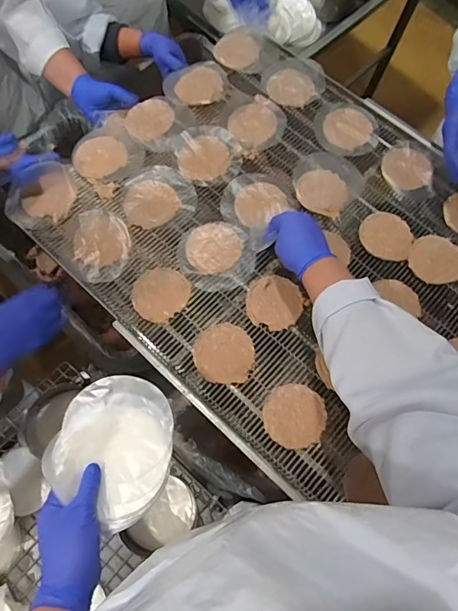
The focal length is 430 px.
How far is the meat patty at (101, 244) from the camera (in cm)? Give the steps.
Edges: (101, 212), (101, 269)
True size ≈ 9.1 cm
Apparent size = 269 - 212 = 57 px
Depth = focal length * true size / apparent size = 430 * 9.1 / 57 = 68.6 cm
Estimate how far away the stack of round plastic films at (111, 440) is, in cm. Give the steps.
Edges: (149, 382), (64, 503)
True size ≈ 17.0 cm
Apparent size = sqrt((149 - 64)^2 + (503 - 382)^2) = 148 px
Depth = focal length * true size / apparent size = 430 * 17.0 / 148 = 49.4 cm
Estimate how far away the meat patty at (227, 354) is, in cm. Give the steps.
Edges: (192, 354), (255, 354)
True size ≈ 9.4 cm
Apparent size = 255 - 192 = 63 px
Depth = focal length * true size / apparent size = 430 * 9.4 / 63 = 64.2 cm
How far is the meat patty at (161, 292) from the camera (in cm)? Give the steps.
Edges: (130, 296), (191, 296)
True size ≈ 9.4 cm
Apparent size = 191 - 130 = 61 px
Depth = focal length * true size / apparent size = 430 * 9.4 / 61 = 66.3 cm
